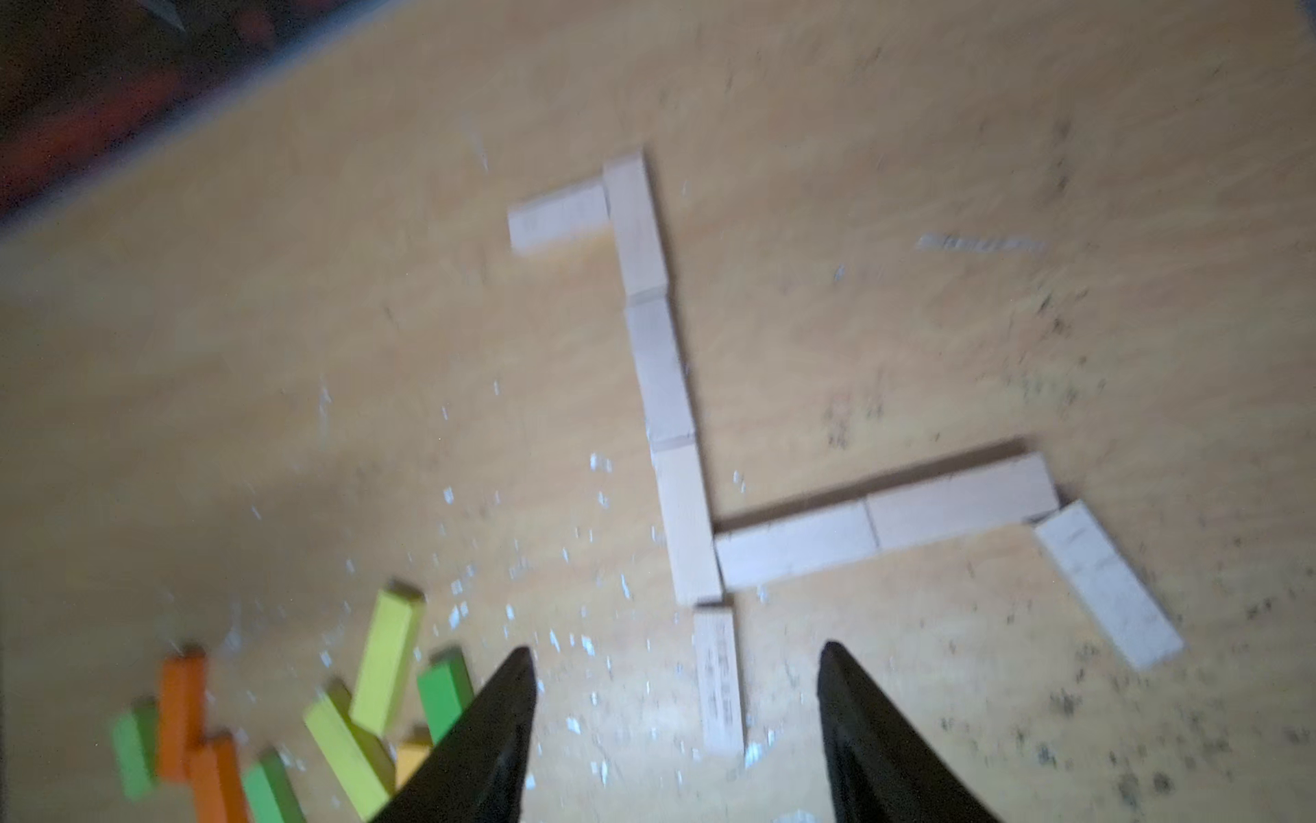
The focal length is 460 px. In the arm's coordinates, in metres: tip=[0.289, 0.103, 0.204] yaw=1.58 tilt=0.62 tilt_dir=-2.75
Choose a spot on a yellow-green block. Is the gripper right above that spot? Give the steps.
Yellow-green block: at (354, 752)
Spot straight below the gripper: (744, 535)
Gap right in the picture ≈ -0.281 m
Gap up in the picture ≈ -0.155 m
Picture right, in the arm's axes = (cos(yaw), sin(yaw)) = (cos(1.58), sin(1.58)) = (-0.009, 1.000)
Picture up, in the arm's axes = (-sin(yaw), cos(yaw)) = (-1.000, -0.009)
Move = gap right * picture right + gap up * picture up = -0.281 * (-0.009, 1.000) + (-0.155) * (-1.000, -0.009) = (0.158, -0.280) m
Goal = tip + move = (0.289, 0.103) + (0.158, -0.280) = (0.447, -0.177) m
Length of the move = sqrt(0.158^2 + (-0.280)^2) = 0.322 m
Lined up (within 0.02 m)? 0.322 >= 0.02, so no
